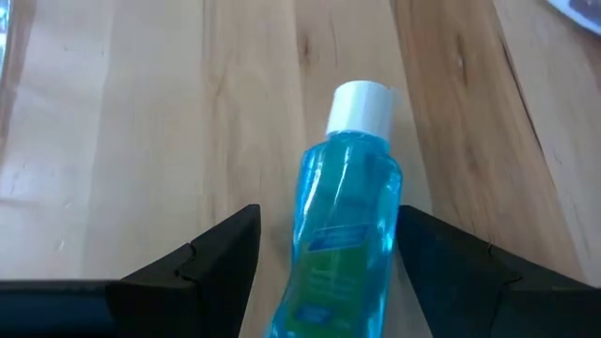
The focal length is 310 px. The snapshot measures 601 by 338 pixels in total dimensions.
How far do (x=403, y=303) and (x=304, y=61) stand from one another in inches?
3.58

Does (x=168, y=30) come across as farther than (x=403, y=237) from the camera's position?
Yes

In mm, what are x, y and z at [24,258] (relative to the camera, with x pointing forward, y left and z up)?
(106, 98, -31)

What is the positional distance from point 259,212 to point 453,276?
5.9 cm

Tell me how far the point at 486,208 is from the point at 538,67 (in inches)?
2.22

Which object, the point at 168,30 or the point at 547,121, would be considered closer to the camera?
the point at 547,121

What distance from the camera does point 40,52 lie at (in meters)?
0.13

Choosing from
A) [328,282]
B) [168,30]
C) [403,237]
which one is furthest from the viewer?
[168,30]

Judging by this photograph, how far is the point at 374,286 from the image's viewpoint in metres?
0.08

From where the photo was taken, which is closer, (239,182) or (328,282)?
(328,282)

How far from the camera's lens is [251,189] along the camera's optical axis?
0.10 metres

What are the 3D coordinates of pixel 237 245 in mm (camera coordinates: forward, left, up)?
(79, 17, -19)

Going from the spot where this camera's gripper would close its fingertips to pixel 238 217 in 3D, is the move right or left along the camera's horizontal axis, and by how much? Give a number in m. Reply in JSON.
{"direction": "left", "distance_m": 0.030}

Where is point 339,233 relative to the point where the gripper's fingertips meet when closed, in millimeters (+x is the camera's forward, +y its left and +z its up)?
(-32, 1, 3)

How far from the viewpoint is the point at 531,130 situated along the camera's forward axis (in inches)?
4.01

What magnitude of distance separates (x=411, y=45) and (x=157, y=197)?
0.11 meters

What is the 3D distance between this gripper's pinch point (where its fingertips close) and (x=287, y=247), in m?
0.02

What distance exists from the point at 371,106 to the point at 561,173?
0.07 meters

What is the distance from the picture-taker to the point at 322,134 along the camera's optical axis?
108mm

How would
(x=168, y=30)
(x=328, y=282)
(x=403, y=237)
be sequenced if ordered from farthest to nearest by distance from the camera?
(x=168, y=30), (x=403, y=237), (x=328, y=282)

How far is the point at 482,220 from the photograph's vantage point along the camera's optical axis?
0.10 meters

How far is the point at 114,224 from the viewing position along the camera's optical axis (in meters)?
0.11

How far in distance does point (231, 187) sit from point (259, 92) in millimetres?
37

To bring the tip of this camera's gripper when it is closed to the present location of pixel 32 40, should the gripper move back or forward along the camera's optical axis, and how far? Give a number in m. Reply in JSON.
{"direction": "forward", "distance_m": 0.020}

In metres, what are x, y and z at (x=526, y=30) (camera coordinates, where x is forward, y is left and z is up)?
(0.111, -0.083, 0.052)

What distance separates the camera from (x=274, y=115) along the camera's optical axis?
0.366 ft

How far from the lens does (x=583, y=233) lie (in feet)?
0.30
